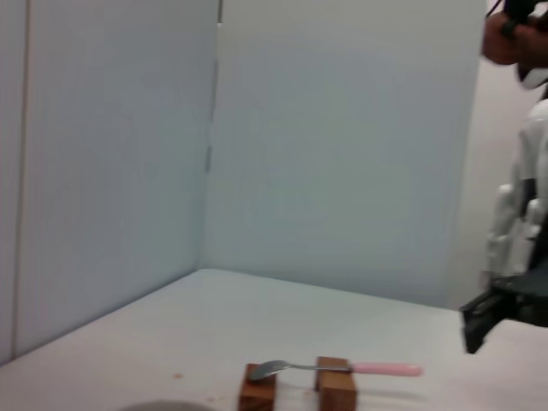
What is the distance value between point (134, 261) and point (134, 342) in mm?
137

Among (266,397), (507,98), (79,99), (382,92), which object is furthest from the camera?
(507,98)

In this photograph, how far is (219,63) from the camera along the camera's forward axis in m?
0.820

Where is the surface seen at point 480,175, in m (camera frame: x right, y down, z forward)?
(0.879, -0.131, 2.173)

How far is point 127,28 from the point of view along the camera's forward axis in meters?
0.577

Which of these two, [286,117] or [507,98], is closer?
[286,117]

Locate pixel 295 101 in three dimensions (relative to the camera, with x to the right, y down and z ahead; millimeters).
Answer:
(43, -165, 809)

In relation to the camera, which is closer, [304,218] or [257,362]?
[257,362]

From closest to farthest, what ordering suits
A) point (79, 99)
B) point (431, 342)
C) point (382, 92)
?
point (79, 99), point (431, 342), point (382, 92)

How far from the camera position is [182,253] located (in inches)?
31.35

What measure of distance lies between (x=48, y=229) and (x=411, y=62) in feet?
1.793

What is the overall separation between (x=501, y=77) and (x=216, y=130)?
5.592 feet

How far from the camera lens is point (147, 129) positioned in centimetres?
64.6

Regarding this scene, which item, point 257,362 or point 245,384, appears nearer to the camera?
point 245,384

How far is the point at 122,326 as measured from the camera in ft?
1.932

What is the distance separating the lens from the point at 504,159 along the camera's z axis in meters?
2.145

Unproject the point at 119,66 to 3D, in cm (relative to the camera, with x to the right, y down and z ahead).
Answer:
(-16.2, -15.4, 57.3)

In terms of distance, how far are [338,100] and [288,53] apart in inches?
4.15

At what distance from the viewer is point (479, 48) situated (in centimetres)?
74.4

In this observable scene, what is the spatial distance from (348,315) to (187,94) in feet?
1.227

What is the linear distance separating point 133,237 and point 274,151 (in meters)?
0.279

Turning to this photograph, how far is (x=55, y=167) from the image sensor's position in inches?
19.77

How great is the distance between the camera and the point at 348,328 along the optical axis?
0.637 m
